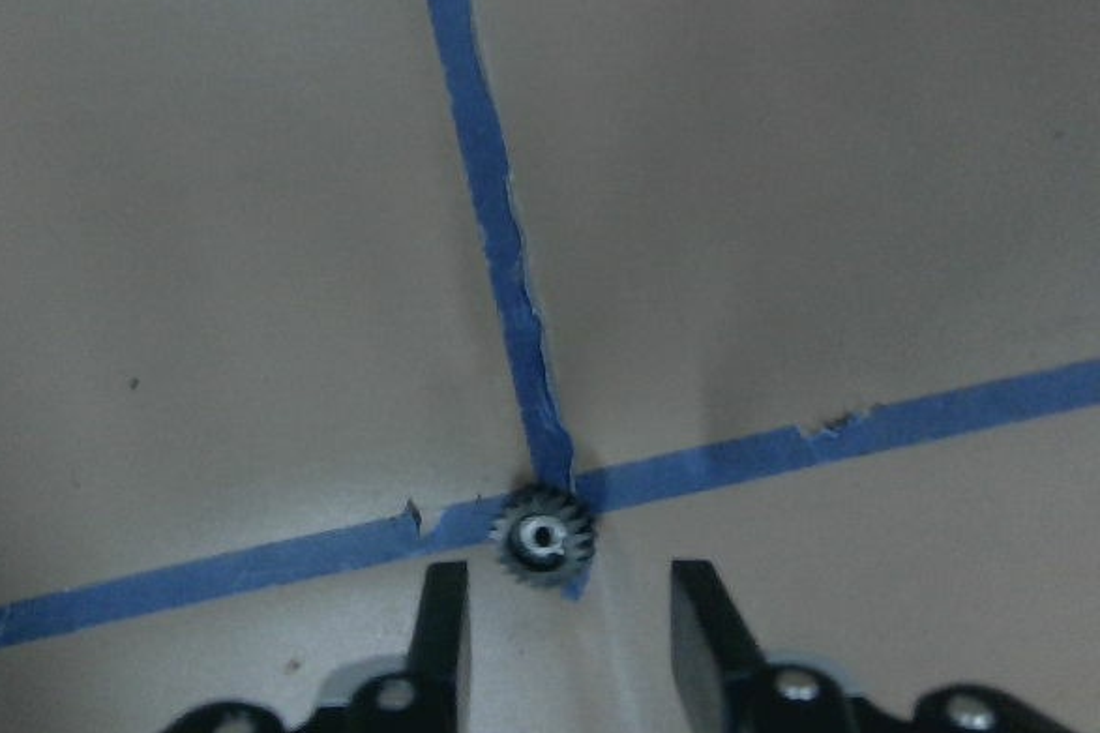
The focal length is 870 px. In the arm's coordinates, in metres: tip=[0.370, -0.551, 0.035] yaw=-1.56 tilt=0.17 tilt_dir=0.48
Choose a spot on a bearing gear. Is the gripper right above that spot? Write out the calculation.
Bearing gear: pixel (544, 533)
Going straight down, the gripper lands at: (570, 560)
Error right in the picture ≈ -0.006 m
Error up in the picture ≈ 0.006 m
Picture right, in the arm's axes = (cos(yaw), sin(yaw)) = (cos(-1.56), sin(-1.56)) = (0.011, -1.000)
Picture up, in the arm's axes = (-sin(yaw), cos(yaw)) = (1.000, 0.011)
Move = error right · picture right + error up · picture up = -0.006 · (0.011, -1.000) + 0.006 · (1.000, 0.011) = (0.006, 0.006) m
Goal = tip + move = (0.370, -0.551) + (0.006, 0.006) = (0.376, -0.545) m
Length of the move = √(0.006² + 0.006²) = 0.008 m
Lined up (within 0.02 m)? 0.008 < 0.02, so yes
